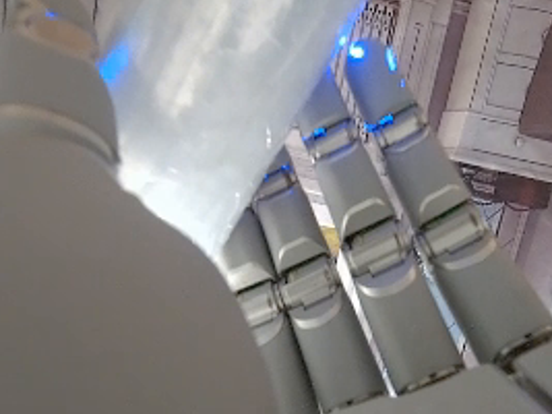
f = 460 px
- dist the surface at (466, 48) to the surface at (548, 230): 27.8 centimeters.
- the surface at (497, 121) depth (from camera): 68.9 centimeters.
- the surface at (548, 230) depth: 68.7 centimeters.
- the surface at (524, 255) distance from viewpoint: 69.4 centimeters.
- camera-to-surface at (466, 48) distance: 69.1 centimeters.
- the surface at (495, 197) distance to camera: 69.5 centimeters.
